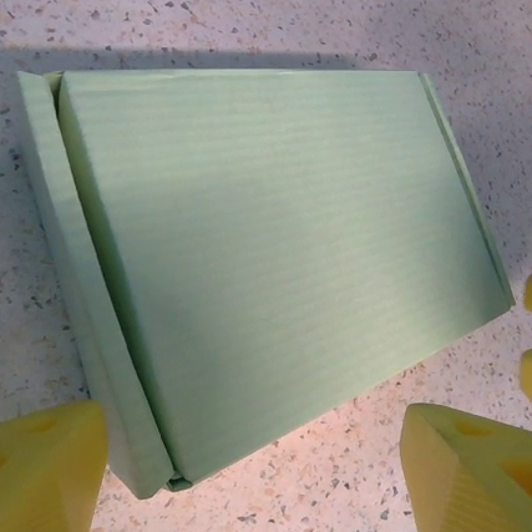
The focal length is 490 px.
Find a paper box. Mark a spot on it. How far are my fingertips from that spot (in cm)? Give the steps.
Where the fingertips would meet: pixel (253, 427), depth ≈ 9.3 cm
Paper box: pixel (259, 263), depth ≈ 13.0 cm
Forward = object depth - fingertip depth = 13.0 - 9.3 = 3.7 cm
Right of the fingertips ≈ 0.2 cm
Down from the fingertips ≈ -3.1 cm
Total distance = sqrt(forward^2 + right^2 + down^2) = sqrt(3.7^2 + 0.2^2 + (-3.1)^2) = 4.8 cm
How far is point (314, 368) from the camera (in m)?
0.13
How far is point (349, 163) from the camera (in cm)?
15.8
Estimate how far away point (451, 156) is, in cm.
18.9
